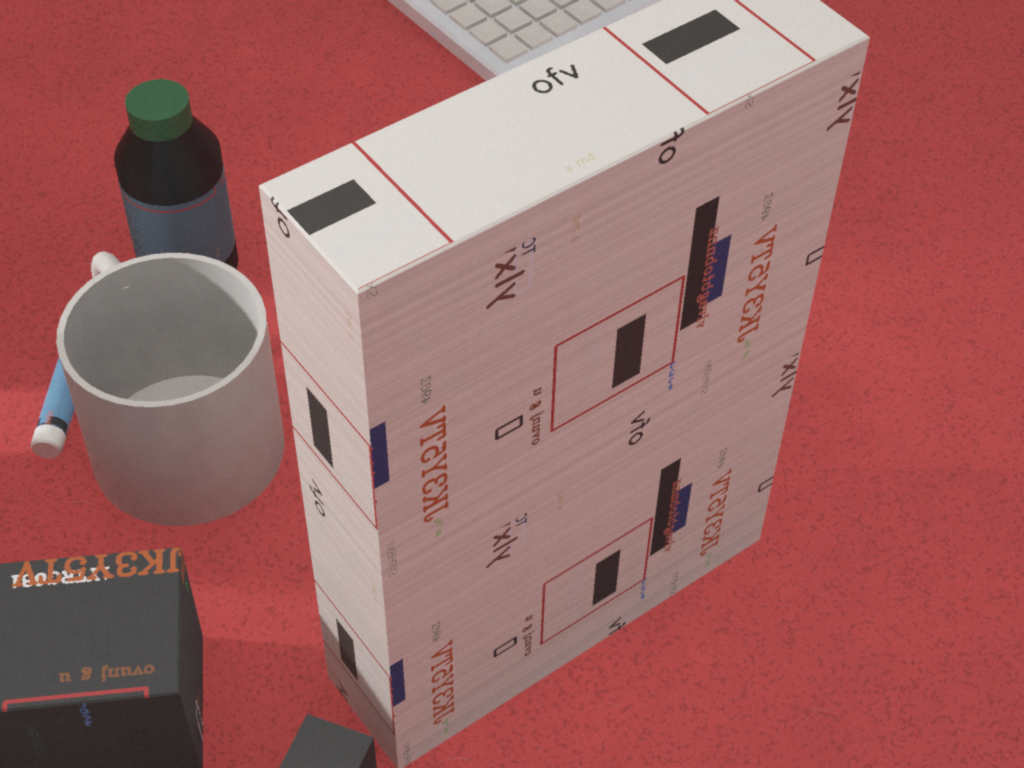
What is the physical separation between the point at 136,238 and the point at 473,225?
393 millimetres

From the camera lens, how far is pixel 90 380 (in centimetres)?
76.8

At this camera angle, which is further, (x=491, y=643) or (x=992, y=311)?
(x=992, y=311)

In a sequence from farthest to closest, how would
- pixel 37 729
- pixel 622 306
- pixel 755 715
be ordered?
pixel 755 715
pixel 37 729
pixel 622 306

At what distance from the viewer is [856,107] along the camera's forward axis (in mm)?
958

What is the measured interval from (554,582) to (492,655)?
4.0 cm

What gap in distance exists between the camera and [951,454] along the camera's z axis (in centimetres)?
79.5

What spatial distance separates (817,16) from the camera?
0.548 metres

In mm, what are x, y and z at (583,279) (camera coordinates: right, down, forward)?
(23, -33, 531)

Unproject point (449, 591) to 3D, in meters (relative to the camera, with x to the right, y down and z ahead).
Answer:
(-0.023, 0.076, 0.611)

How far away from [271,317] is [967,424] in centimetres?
35.0

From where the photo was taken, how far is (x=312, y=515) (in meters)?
0.614

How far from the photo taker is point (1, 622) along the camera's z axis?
648 mm

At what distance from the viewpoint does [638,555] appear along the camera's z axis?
692mm

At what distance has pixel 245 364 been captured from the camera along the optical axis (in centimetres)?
71.3

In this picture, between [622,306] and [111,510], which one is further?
[111,510]

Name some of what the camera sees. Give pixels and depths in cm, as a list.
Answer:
- box [552, 345]: 54.6 cm

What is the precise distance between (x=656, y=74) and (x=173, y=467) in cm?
31.1
